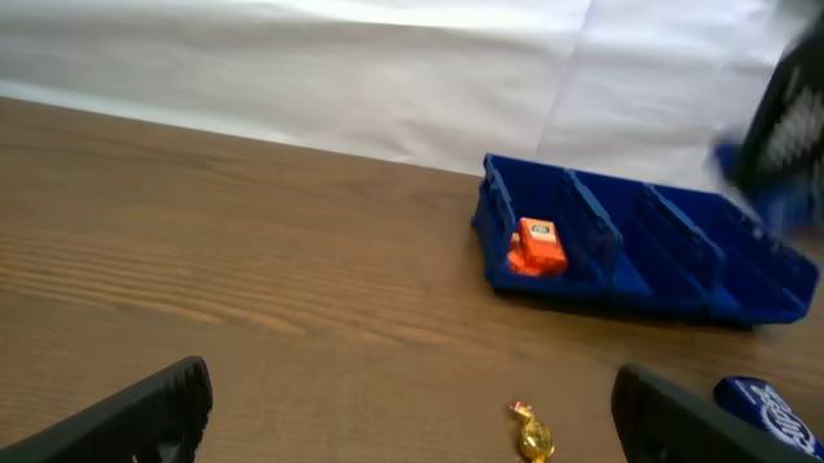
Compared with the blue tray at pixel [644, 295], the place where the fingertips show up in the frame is lower.
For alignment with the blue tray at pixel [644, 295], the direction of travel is right.
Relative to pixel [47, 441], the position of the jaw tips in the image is higher.
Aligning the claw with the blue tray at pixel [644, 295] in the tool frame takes 8 inches right and 6 inches down.
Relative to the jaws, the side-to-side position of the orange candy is 4 inches right.
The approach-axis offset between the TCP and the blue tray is 10 inches.
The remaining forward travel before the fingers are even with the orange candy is 11 inches.
